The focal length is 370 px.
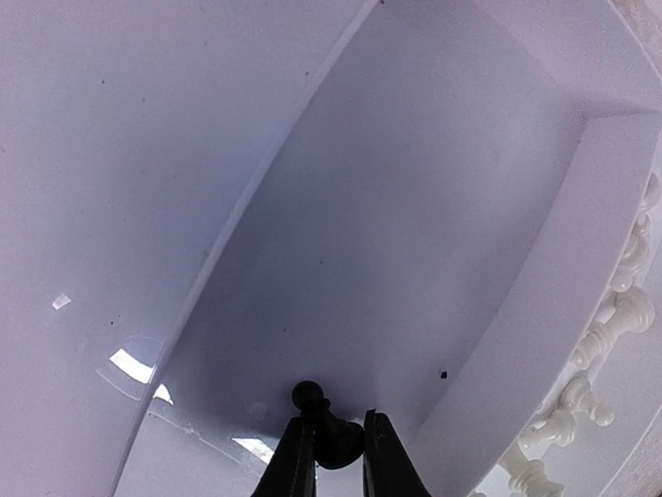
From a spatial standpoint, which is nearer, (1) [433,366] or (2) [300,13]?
(2) [300,13]

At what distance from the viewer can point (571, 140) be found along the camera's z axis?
8.6cm

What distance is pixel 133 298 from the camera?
7.2 centimetres

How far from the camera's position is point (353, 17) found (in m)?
0.068

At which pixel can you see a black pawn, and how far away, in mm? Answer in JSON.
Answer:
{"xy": [308, 395], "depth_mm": 85}

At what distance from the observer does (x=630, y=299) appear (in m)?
0.104

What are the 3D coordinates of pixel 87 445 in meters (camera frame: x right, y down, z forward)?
(-0.069, 0.055, 0.076)

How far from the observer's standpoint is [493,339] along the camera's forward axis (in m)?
0.092

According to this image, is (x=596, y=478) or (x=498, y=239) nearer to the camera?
(x=498, y=239)

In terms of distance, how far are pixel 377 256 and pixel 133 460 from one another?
87 mm

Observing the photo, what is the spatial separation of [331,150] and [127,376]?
0.071 m

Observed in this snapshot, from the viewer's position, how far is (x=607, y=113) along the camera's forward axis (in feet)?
0.279

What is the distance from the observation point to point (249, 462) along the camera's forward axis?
0.086 meters

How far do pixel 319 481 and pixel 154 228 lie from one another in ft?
0.266

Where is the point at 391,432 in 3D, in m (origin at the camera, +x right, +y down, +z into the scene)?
(0.014, 0.044, 0.080)

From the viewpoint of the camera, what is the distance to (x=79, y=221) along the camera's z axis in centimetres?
6.6

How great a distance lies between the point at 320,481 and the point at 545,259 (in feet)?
0.293

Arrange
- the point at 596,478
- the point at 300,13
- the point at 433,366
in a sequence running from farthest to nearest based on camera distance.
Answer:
the point at 596,478
the point at 433,366
the point at 300,13
